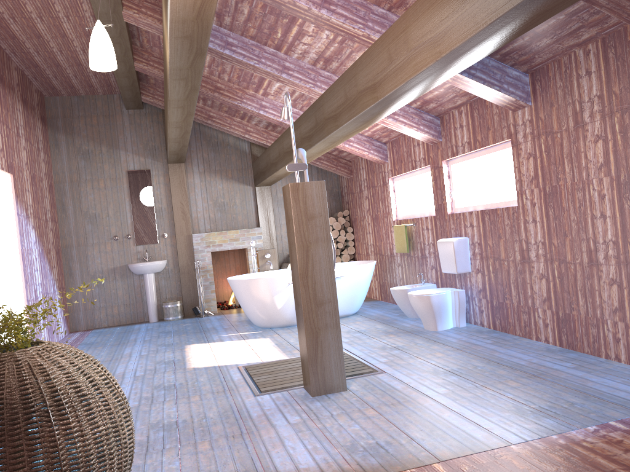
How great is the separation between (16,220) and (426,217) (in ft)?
15.5

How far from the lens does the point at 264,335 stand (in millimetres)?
6272

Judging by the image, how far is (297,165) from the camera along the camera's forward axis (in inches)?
159

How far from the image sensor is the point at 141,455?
3010 mm

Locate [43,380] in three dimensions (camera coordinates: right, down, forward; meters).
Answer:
(-1.10, 0.59, 2.22)

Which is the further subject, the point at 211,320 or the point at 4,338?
the point at 211,320

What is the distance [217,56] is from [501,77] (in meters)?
2.76

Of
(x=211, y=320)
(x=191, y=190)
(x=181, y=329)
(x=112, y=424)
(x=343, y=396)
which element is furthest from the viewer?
(x=191, y=190)

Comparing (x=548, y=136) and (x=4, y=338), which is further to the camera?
(x=548, y=136)

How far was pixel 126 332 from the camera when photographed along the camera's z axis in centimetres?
766

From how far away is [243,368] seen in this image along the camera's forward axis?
15.8 ft

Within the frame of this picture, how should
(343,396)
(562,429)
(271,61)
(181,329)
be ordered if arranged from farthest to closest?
(181,329)
(271,61)
(343,396)
(562,429)

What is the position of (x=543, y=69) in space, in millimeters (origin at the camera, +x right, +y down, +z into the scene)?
(1765, -1285, 4214)

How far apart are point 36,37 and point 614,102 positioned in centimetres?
585

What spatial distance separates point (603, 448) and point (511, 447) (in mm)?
399

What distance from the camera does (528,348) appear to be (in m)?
4.42

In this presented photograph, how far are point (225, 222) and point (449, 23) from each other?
262 inches

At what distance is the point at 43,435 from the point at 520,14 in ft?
8.60

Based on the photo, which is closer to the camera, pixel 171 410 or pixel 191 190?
pixel 171 410

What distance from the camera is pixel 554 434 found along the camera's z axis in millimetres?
2704

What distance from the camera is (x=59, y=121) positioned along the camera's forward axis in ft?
27.6

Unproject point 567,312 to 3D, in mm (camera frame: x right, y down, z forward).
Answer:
(1963, 595, 4241)

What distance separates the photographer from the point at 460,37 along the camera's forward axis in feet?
8.91
